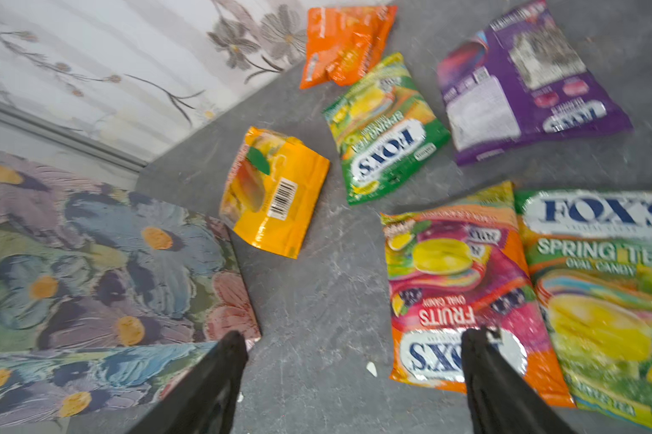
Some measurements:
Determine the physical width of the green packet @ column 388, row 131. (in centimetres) 11.8cm
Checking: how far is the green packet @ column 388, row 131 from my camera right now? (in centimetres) 33.2cm
